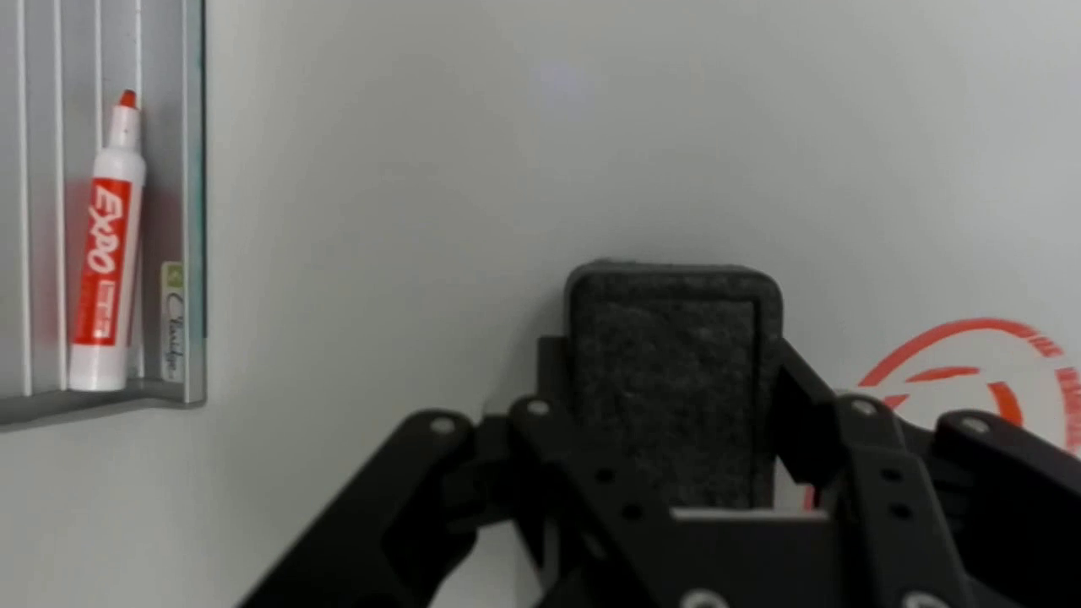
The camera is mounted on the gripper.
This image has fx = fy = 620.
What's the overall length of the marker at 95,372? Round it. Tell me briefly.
12cm.
